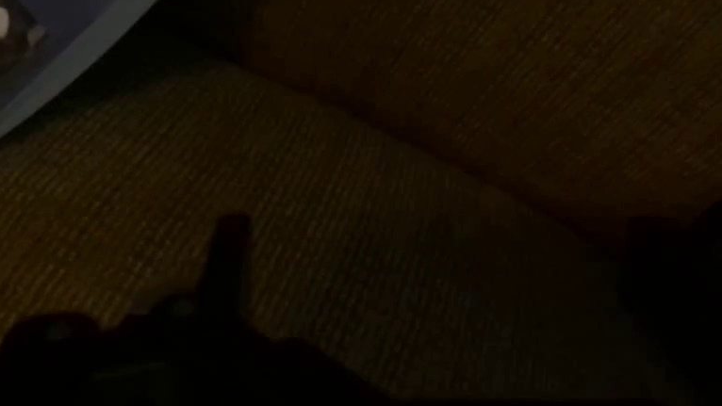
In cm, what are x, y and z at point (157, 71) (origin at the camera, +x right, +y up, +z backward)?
(-9.5, 6.2, -31.4)

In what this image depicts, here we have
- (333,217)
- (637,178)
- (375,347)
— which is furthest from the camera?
(637,178)

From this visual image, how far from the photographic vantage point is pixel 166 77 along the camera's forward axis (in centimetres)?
31.3

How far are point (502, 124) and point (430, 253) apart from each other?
7.6 centimetres

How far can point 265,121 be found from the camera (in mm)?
321

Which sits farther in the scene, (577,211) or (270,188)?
(577,211)

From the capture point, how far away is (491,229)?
336mm

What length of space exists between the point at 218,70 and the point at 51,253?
0.415 feet

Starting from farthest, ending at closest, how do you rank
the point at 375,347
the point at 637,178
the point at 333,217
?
the point at 637,178
the point at 333,217
the point at 375,347

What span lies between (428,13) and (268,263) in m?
0.132

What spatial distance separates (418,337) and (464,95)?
11.9 centimetres

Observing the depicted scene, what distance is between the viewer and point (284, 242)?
0.929 ft

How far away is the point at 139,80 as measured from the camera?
1.007ft

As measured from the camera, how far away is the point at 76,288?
237 mm

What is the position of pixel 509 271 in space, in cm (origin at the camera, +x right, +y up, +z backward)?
(6.6, -3.1, -32.1)

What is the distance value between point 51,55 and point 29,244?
0.233 feet

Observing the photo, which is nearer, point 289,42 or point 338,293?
point 338,293

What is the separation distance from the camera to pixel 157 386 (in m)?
0.112

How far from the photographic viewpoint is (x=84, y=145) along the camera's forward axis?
0.902 feet

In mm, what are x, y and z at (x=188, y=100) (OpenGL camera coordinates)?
(-79, 47, -310)

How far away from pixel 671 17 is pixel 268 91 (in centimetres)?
17.8

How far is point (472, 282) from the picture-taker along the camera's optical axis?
1.006 ft

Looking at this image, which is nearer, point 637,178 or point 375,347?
point 375,347
